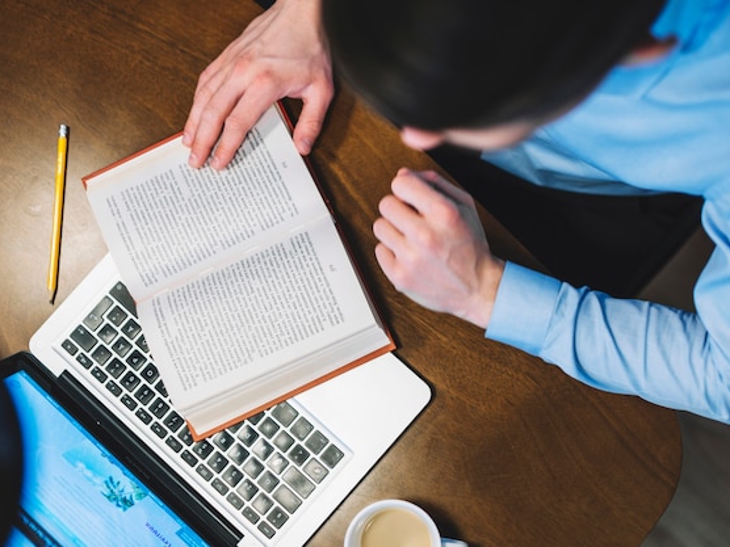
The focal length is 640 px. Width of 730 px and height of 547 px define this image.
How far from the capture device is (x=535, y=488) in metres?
0.75

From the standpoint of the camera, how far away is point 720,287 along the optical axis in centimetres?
69

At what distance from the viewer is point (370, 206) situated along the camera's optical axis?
31.1 inches

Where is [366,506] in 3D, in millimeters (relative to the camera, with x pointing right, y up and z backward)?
(2, -260, -710)

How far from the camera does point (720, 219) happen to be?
2.27 ft

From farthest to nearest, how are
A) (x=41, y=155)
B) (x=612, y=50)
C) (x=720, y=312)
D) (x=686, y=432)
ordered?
1. (x=686, y=432)
2. (x=41, y=155)
3. (x=720, y=312)
4. (x=612, y=50)

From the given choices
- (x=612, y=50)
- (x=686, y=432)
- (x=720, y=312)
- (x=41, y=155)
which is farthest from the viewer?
(x=686, y=432)

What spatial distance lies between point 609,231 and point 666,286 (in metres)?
0.50

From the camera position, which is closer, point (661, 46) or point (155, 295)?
point (661, 46)

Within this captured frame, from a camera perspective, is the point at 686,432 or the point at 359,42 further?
the point at 686,432

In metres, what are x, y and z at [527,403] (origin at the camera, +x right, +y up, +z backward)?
(0.19, -0.16, -0.76)

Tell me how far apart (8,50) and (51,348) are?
39 centimetres

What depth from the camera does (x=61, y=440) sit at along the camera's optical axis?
72 cm

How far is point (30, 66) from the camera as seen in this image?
83 cm

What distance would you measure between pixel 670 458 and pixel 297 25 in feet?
2.29

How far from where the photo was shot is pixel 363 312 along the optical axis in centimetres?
72

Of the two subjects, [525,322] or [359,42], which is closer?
[359,42]

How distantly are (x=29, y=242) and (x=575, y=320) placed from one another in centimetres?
67

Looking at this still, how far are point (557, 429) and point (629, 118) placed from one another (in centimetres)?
36

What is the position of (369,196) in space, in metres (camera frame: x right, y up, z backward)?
(0.01, 0.10, -0.79)

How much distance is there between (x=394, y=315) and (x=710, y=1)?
0.45 m

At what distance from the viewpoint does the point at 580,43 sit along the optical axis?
0.39 m

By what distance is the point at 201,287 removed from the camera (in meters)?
0.75
